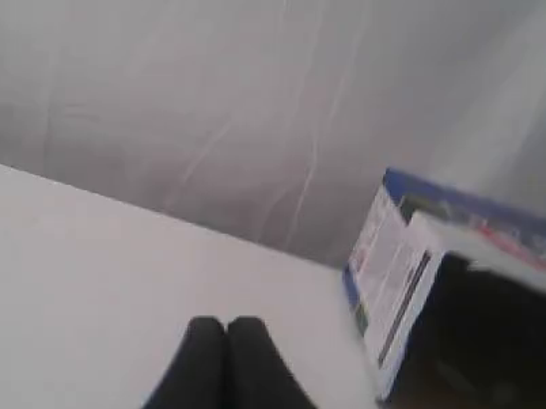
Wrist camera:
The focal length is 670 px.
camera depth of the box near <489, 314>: 517 mm.
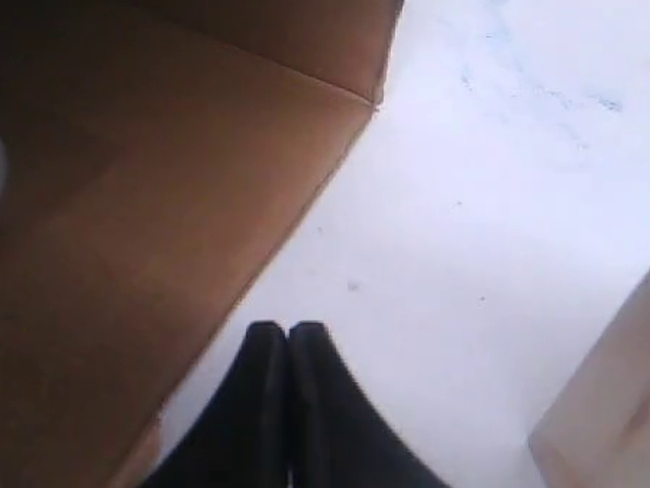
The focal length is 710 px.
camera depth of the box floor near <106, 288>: 167 mm.
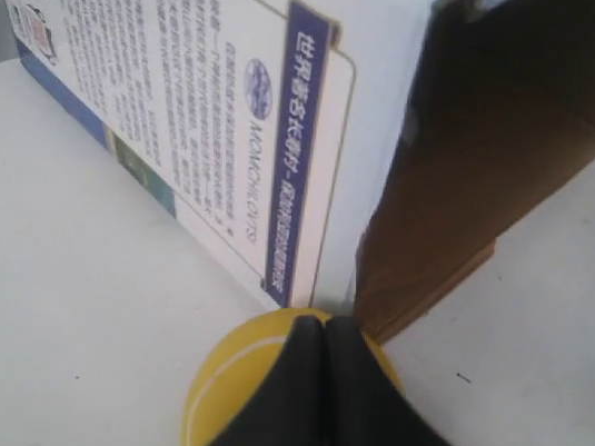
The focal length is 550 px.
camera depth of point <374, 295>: 210 mm.
